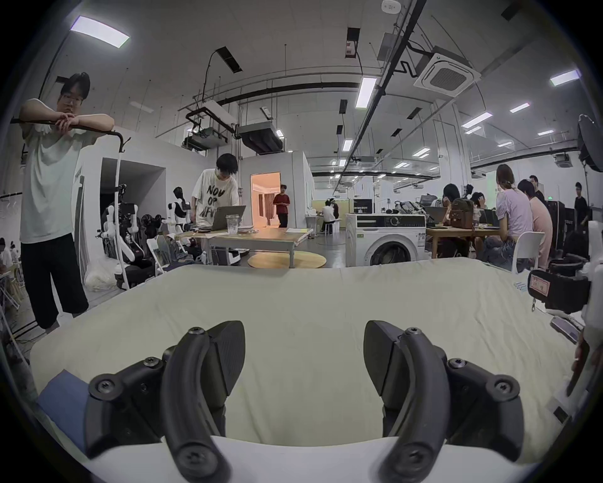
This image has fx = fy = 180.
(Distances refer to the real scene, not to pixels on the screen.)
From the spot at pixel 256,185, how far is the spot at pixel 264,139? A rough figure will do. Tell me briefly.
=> Around 2.0 metres.
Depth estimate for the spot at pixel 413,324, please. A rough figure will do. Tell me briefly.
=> 0.4 metres.
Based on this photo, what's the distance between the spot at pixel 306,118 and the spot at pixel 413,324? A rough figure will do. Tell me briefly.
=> Looks like 8.5 metres.
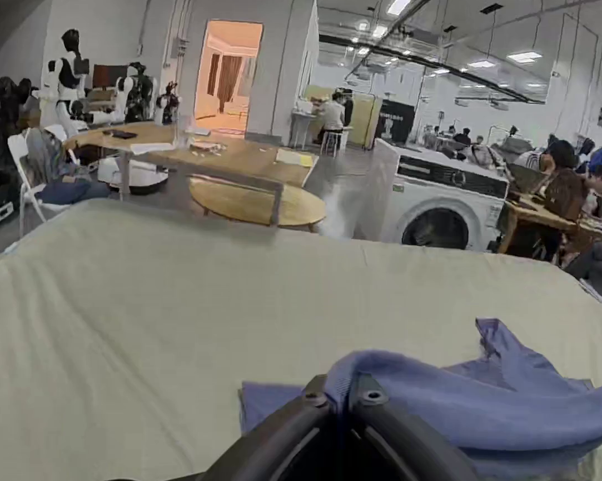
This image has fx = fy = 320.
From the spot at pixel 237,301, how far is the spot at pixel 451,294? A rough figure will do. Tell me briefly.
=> Around 0.6 metres.
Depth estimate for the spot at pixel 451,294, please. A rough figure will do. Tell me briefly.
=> 0.8 metres.
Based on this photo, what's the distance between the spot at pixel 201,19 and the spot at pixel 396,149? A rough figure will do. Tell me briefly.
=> Looks like 5.7 metres.
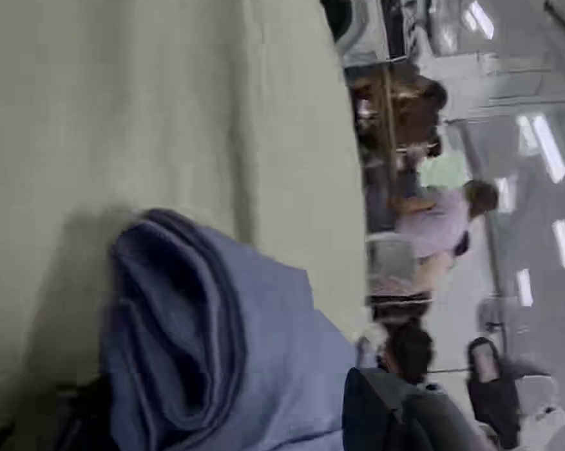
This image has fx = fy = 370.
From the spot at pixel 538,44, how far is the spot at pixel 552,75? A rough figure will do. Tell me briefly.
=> Around 0.7 metres.
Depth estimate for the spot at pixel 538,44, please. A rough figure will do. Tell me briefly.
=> 5.7 metres.
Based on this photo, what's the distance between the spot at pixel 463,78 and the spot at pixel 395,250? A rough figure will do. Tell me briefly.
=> Looks like 6.0 metres.
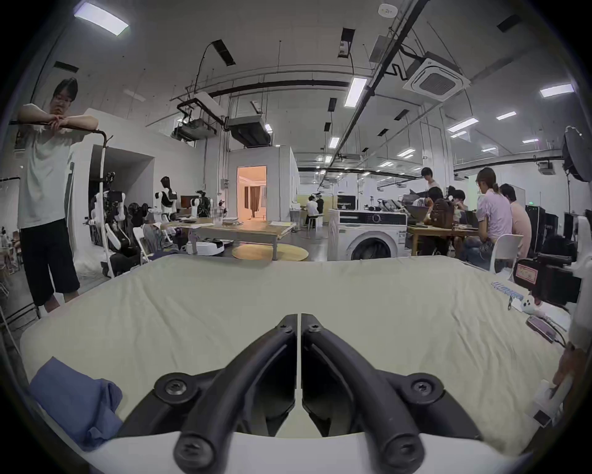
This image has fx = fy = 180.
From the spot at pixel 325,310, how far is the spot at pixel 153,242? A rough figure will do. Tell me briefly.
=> Around 1.9 metres.
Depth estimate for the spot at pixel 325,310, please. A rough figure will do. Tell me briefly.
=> 0.5 metres.
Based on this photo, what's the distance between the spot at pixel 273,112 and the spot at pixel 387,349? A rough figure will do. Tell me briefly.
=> Looks like 8.3 metres.
